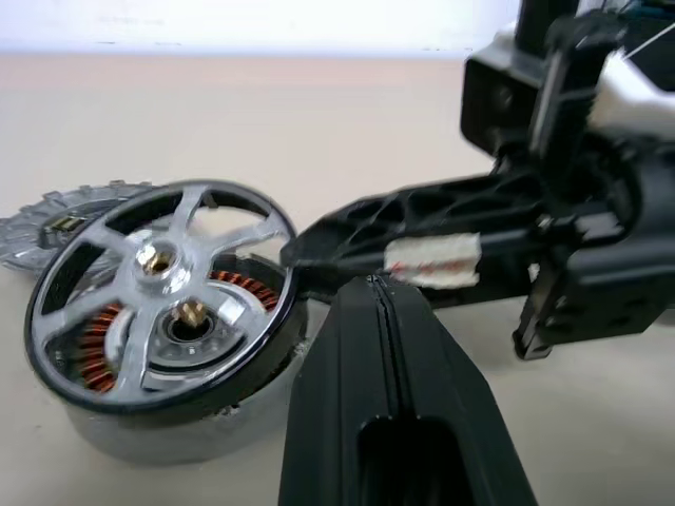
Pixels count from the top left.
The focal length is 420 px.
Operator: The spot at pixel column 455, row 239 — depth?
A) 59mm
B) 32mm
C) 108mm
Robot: C) 108mm
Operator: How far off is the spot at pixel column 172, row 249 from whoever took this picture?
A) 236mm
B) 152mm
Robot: B) 152mm
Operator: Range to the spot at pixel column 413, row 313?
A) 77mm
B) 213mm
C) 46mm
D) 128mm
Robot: A) 77mm
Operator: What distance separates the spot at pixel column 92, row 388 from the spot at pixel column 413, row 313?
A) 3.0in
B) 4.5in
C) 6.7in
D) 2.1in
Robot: B) 4.5in
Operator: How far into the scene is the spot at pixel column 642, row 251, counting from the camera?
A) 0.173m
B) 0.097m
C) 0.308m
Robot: B) 0.097m
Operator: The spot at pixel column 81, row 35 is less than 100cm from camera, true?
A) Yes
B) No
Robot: A) Yes
